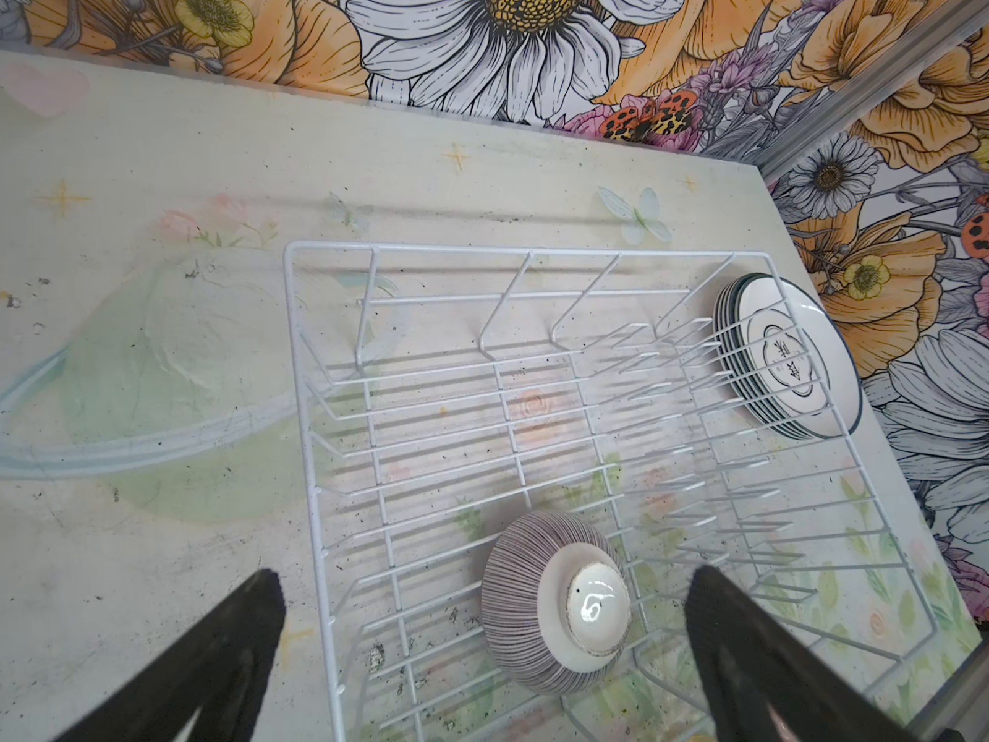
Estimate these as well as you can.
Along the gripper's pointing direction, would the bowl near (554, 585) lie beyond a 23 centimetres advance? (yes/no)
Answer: No.
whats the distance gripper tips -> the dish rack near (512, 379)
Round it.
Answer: 30 centimetres.
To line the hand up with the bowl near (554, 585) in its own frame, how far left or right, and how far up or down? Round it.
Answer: 4 centimetres to the right and 15 centimetres down.
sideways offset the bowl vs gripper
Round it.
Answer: 4 centimetres to the right.
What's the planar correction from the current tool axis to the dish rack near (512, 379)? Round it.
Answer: 3 centimetres to the right and 10 centimetres down.
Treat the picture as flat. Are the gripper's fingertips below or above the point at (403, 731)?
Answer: Above.
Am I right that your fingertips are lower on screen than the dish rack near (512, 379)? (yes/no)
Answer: Yes.
